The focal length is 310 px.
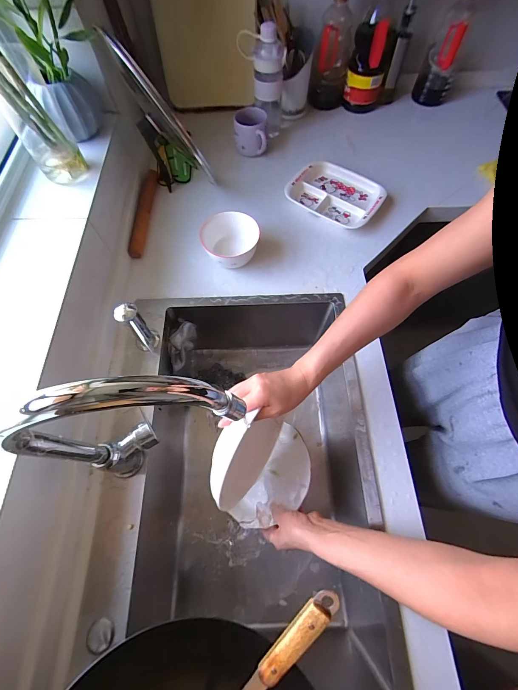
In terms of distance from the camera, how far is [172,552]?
29.47 inches

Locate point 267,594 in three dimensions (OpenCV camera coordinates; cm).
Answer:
(1.7, 49.5, 63.1)

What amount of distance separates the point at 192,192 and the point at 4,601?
86.9 cm

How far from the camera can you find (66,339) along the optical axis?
0.604 meters

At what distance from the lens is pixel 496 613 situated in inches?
11.77

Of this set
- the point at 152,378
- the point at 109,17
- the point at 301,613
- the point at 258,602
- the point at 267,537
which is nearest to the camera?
the point at 152,378

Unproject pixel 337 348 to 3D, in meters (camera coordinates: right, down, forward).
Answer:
(0.116, 0.004, 0.460)

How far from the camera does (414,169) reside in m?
0.884

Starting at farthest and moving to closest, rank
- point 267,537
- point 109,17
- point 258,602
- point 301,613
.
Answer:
point 109,17, point 258,602, point 267,537, point 301,613

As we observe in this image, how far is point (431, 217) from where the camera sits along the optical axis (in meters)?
0.781

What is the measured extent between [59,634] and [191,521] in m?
0.297

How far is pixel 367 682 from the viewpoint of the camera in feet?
1.425

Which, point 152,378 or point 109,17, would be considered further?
point 109,17

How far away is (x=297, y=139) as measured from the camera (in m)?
0.862

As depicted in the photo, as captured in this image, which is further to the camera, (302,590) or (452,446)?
(302,590)

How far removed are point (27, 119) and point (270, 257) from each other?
19.74 inches

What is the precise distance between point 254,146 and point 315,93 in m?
0.267

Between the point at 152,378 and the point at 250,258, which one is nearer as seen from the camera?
the point at 152,378

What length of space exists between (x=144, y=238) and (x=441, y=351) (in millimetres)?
679

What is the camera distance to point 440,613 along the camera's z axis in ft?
1.084

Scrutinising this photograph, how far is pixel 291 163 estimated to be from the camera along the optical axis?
85.5cm

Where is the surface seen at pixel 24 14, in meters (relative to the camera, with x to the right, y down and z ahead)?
(-0.406, -0.573, 0.517)

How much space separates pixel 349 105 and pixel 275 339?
29.38 inches
